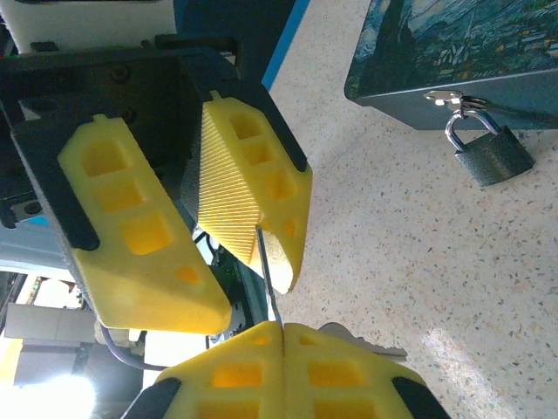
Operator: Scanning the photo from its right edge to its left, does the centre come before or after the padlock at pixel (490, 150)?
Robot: after
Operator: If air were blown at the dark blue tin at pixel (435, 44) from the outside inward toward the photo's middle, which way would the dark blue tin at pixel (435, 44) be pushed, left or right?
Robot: left
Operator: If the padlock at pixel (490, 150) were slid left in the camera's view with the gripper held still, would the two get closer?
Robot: yes
